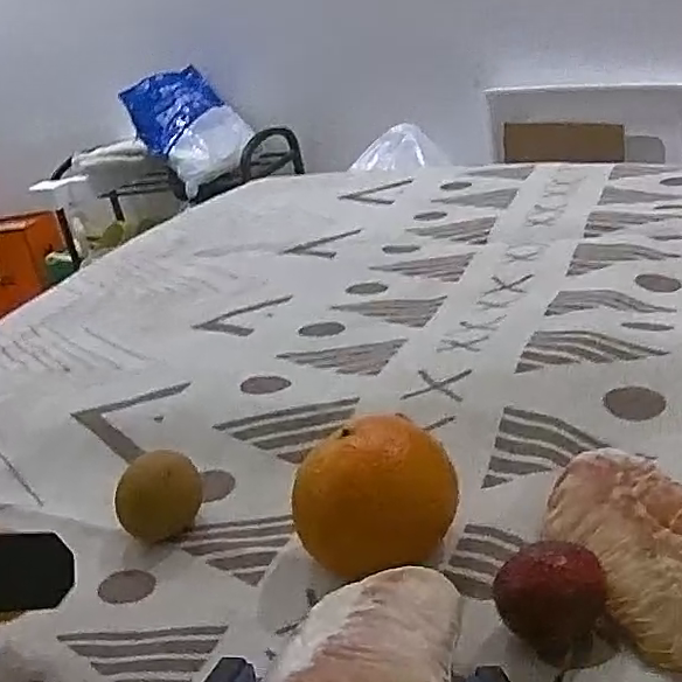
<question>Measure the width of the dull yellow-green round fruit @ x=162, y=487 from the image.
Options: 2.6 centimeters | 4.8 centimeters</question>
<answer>2.6 centimeters</answer>
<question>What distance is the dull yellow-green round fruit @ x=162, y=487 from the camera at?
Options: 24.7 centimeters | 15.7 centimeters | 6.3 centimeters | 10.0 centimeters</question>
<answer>24.7 centimeters</answer>
